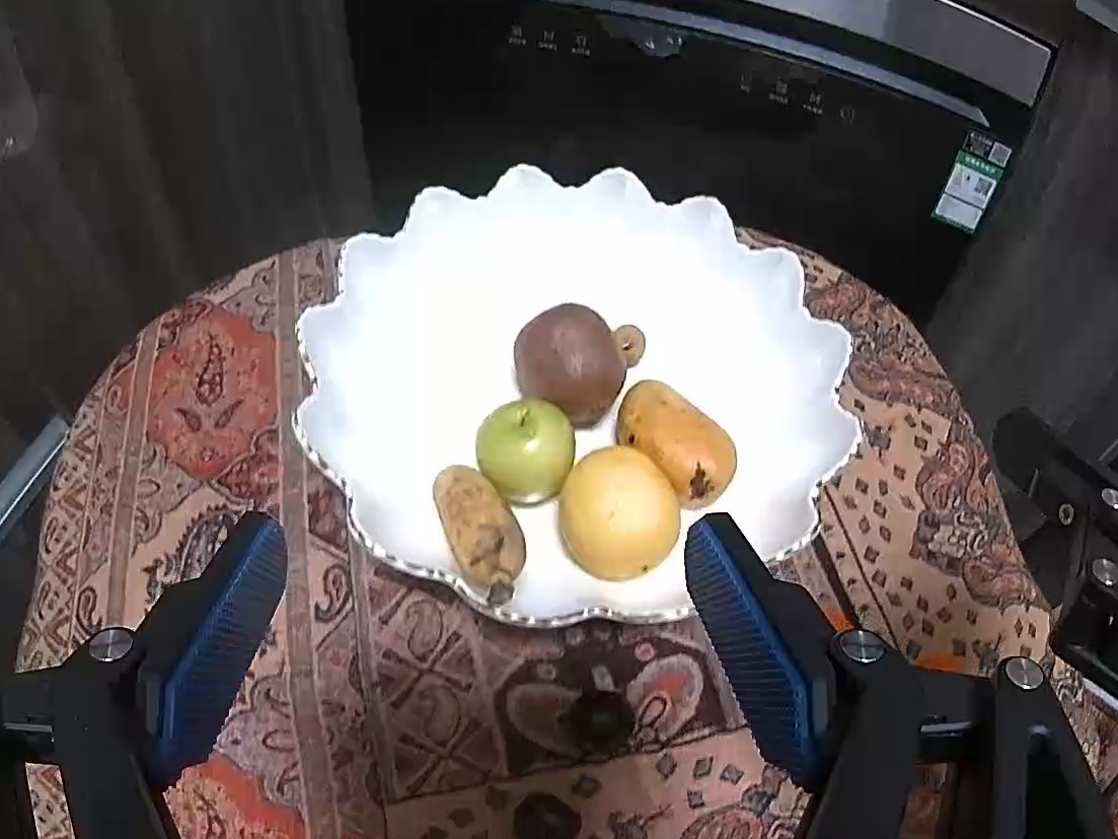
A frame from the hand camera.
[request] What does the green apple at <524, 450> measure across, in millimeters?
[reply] Close to 47 millimeters.
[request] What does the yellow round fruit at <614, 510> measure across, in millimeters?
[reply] Close to 53 millimeters.
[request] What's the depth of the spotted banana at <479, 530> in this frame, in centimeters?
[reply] Depth: 24.4 centimeters.
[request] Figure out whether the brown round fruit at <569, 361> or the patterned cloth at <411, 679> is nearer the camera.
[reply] The patterned cloth is nearer the lens.
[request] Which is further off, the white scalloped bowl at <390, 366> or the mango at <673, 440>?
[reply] Probably the white scalloped bowl.
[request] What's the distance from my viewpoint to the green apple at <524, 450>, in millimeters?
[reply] Around 284 millimeters.
